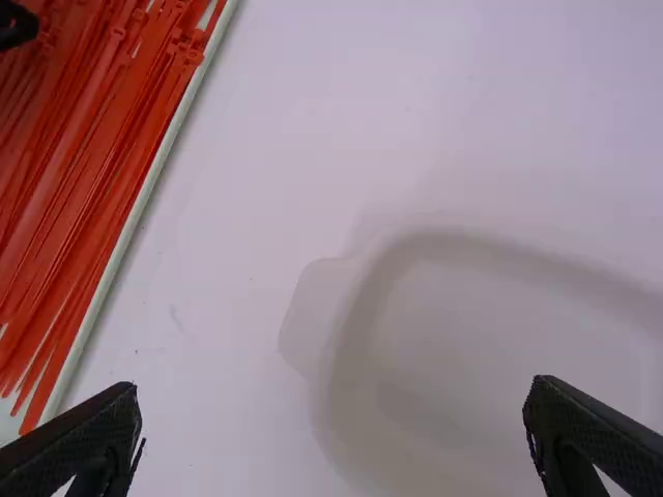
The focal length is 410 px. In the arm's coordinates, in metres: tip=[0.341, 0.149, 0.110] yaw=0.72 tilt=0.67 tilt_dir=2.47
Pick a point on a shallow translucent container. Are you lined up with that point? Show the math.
Shallow translucent container: pixel (455, 342)
Going straight down, the gripper lands at: (371, 363)
Gap right in the picture ≈ 0.047 m
Gap up in the picture ≈ 0.011 m
Picture right, in the arm's axes = (cos(yaw), sin(yaw)) = (cos(0.72), sin(0.72)) = (0.752, 0.659)
Picture up, in the arm's axes = (-sin(yaw), cos(yaw)) = (-0.659, 0.752)
Move = gap right · picture right + gap up · picture up = 0.047 · (0.752, 0.659) + 0.011 · (-0.659, 0.752) = (0.028, 0.039) m
Goal = tip + move = (0.341, 0.149) + (0.028, 0.039) = (0.369, 0.188) m
Distance to move = √(0.028² + 0.039²) = 0.048 m
Lined up (within 0.02 m)? 0.048 ≥ 0.02, so no
